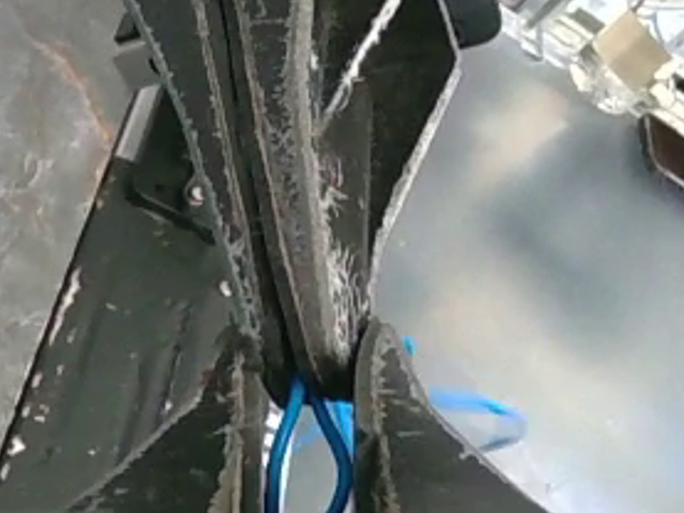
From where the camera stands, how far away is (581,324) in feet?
2.168

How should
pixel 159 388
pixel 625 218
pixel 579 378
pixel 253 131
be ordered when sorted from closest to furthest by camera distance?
pixel 253 131, pixel 159 388, pixel 579 378, pixel 625 218

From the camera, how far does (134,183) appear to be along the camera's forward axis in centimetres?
50.0

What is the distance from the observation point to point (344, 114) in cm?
15.5

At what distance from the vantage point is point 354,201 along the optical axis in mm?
149

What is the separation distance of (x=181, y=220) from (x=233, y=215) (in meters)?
0.381

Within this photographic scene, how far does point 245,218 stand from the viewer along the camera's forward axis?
13.3cm

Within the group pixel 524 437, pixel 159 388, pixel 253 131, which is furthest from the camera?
pixel 524 437

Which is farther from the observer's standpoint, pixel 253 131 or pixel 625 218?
pixel 625 218

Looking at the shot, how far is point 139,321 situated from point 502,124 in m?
0.375

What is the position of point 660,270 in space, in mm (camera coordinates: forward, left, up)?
(758, -248, -10)

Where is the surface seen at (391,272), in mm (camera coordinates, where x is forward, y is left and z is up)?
(582, -29, -9)

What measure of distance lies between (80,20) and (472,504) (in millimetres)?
519

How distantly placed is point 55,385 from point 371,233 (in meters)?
0.308

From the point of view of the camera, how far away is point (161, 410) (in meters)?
0.448

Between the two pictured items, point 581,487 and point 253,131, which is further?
point 581,487

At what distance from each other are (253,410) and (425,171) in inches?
21.82

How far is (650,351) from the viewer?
0.692 m

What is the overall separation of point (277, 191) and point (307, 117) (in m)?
0.012

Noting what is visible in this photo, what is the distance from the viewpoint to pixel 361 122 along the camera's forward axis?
162 mm

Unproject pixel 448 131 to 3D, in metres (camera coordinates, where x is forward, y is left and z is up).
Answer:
(0.692, -0.076, 0.090)

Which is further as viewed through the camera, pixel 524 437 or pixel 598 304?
pixel 598 304

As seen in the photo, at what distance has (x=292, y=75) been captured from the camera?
0.436ft
